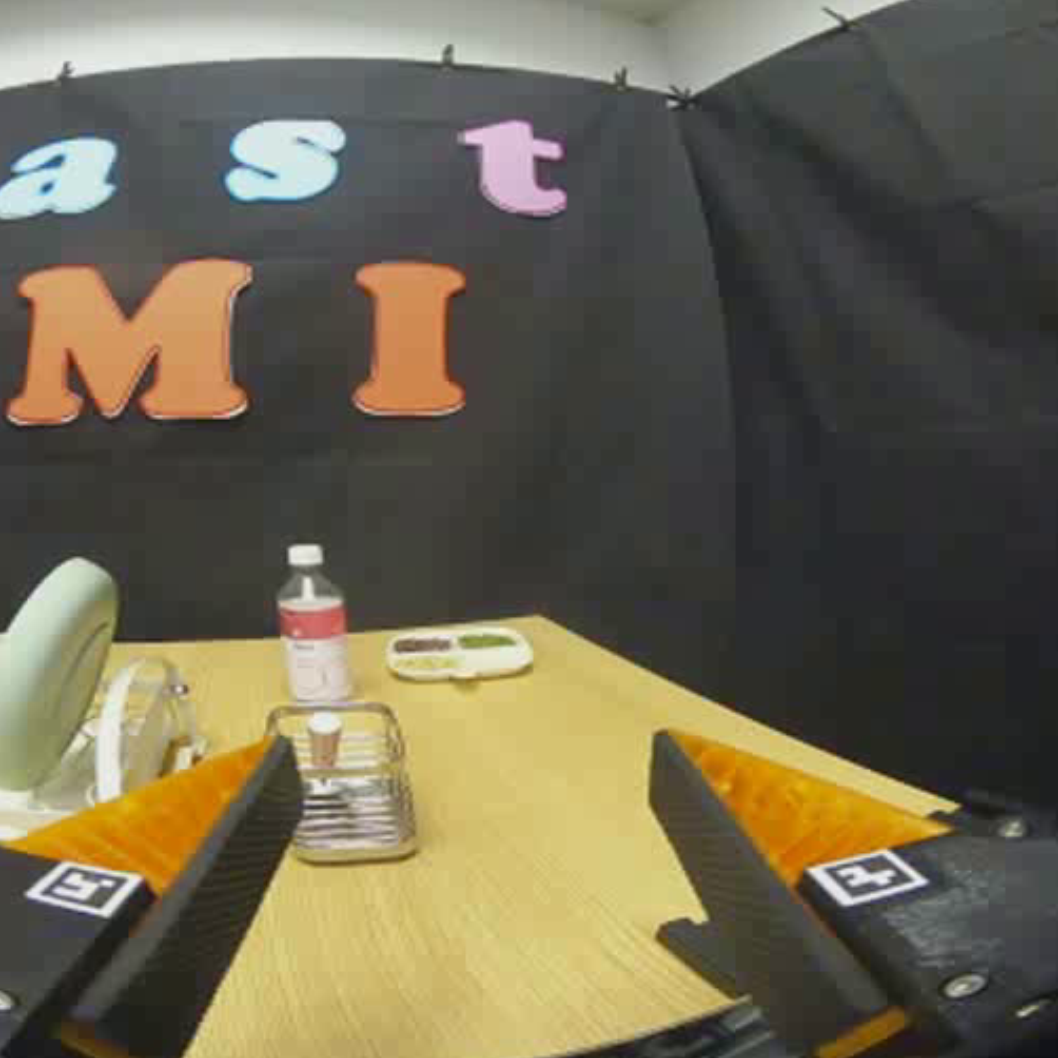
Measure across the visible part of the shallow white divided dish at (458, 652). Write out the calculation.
True span ≈ 16.2 cm
Opposite edges: (386, 653), (534, 653)
Span in the image = 534 - 386 = 148 px
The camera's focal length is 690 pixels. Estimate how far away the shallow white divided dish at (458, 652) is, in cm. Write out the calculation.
Depth = focal length · true span / span in the image = 690 · 16.2 / 148 = 75.5 cm
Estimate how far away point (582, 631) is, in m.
0.998
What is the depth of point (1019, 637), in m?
0.611
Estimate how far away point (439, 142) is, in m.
0.939
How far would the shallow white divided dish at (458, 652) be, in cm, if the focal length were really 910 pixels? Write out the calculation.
Depth = focal length · true span / span in the image = 910 · 16.2 / 148 = 99.6 cm
